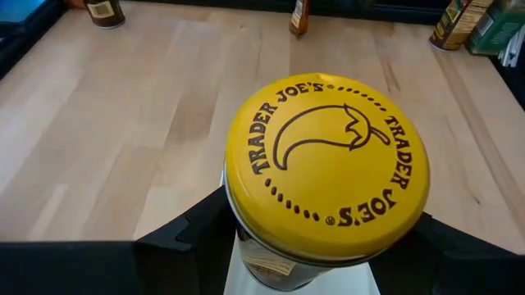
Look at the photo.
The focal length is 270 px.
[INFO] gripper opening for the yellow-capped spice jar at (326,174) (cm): 4.7
